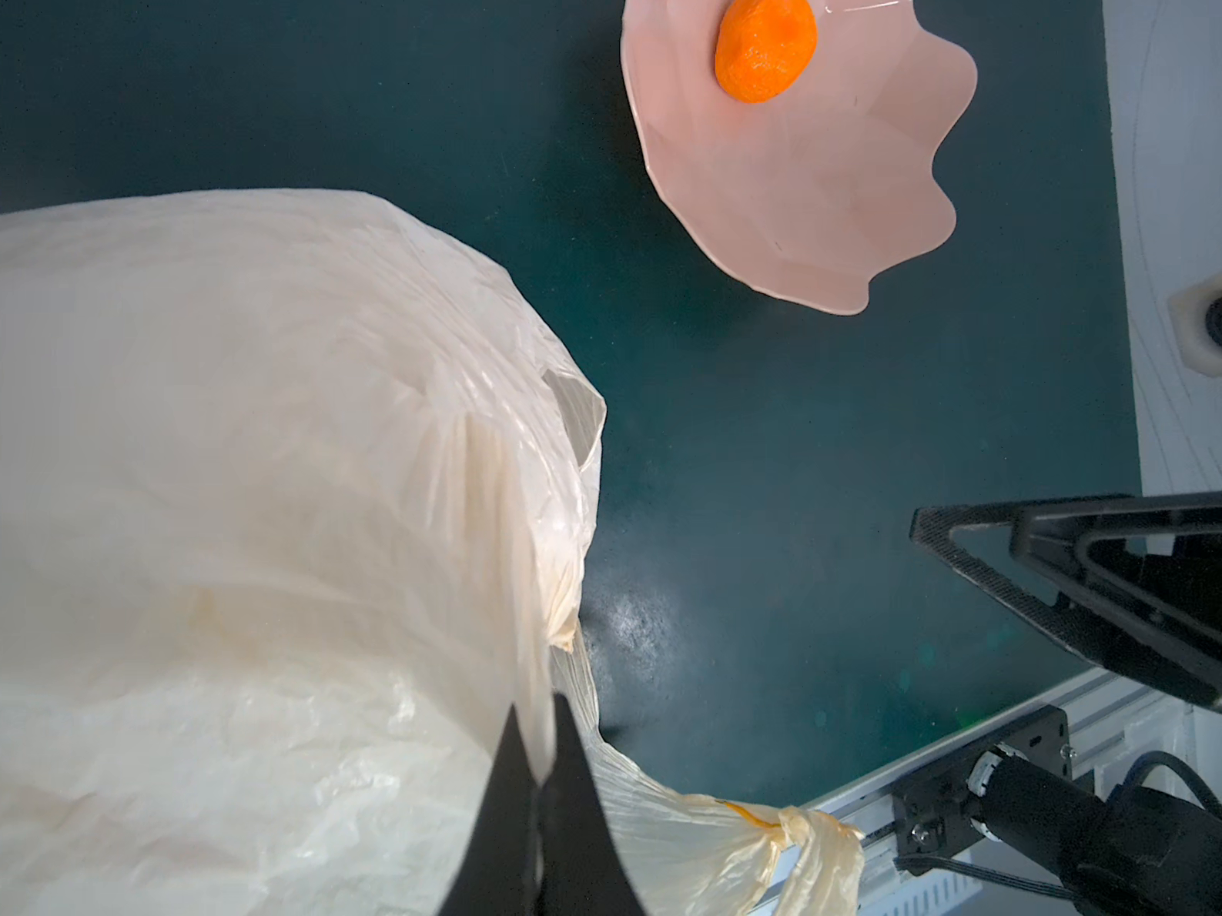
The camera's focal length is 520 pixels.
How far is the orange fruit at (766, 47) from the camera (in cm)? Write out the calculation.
True size ≈ 5.6 cm
Edge pixels: (716, 47), (815, 47)
Apparent size = 815 - 716 = 99 px
Depth = focal length * true size / apparent size = 520 * 5.6 / 99 = 29.4 cm
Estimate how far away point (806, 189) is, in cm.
34.2
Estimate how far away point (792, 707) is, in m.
0.370
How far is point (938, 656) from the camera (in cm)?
41.2
